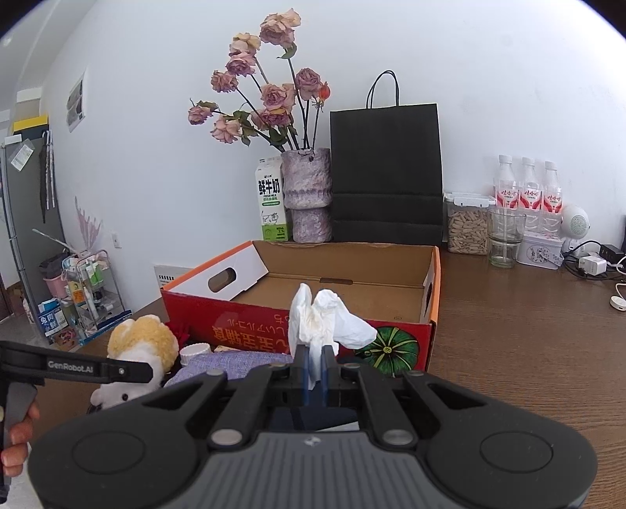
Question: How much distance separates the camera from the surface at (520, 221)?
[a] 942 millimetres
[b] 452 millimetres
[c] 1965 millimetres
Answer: [b] 452 millimetres

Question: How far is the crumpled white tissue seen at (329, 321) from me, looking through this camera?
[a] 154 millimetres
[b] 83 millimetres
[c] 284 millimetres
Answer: [a] 154 millimetres

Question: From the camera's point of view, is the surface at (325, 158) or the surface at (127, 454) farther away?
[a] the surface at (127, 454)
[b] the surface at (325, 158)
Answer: [b] the surface at (325, 158)

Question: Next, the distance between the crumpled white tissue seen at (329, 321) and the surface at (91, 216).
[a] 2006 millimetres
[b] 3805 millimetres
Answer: [a] 2006 millimetres

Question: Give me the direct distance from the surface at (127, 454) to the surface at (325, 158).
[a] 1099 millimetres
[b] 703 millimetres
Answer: [b] 703 millimetres

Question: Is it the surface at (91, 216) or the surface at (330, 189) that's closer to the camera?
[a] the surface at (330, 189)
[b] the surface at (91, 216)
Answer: [a] the surface at (330, 189)

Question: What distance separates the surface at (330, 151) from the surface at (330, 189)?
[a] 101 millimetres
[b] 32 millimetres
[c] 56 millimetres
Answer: [a] 101 millimetres

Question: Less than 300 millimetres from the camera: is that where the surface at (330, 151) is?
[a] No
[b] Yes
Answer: [a] No

